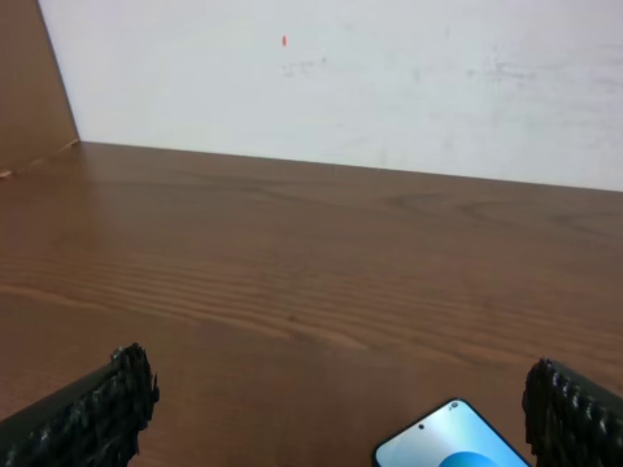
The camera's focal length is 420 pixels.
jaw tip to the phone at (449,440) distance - 19.0 cm
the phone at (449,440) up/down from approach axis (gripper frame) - down 14.8 cm
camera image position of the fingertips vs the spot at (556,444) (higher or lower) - higher
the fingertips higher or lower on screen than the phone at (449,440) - higher
